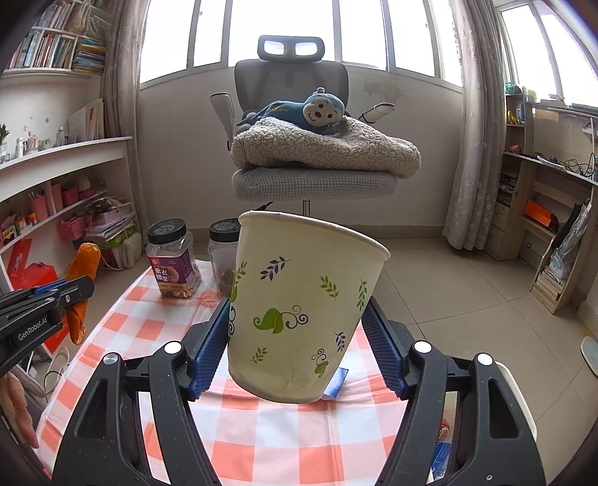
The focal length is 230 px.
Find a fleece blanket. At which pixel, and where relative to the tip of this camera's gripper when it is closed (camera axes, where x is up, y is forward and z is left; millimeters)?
[324,149], offset (269, 401, -62)

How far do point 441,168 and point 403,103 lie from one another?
0.48 m

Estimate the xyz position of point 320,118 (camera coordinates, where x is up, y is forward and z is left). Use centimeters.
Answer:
(34.0, 55.6, -5.9)

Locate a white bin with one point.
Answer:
(528, 410)

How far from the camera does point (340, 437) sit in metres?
0.22

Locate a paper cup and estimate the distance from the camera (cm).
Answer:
(302, 317), 8.5 cm

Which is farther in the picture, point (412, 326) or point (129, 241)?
point (129, 241)

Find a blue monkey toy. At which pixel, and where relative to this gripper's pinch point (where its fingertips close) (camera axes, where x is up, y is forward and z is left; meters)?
(299, 111), offset (0.415, 0.452, -0.001)

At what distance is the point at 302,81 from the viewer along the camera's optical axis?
86.5 centimetres

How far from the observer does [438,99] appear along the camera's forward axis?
1.05 m

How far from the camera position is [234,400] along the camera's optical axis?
269mm

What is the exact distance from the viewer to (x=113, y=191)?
1.09 m

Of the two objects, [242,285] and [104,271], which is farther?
[104,271]

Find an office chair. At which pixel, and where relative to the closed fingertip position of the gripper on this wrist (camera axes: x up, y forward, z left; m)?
(313,182), offset (0.182, 0.402, -0.033)

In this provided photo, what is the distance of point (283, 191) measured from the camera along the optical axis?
0.52 metres

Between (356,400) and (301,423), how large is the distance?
0.09 metres

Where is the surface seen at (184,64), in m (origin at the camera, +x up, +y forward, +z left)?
(1.092, 0.948, 0.694)

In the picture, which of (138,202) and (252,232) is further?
(138,202)

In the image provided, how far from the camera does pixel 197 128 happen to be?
110.6 cm

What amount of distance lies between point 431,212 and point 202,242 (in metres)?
1.53

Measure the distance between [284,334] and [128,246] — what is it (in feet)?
4.46

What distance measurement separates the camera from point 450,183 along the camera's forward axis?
127.8cm
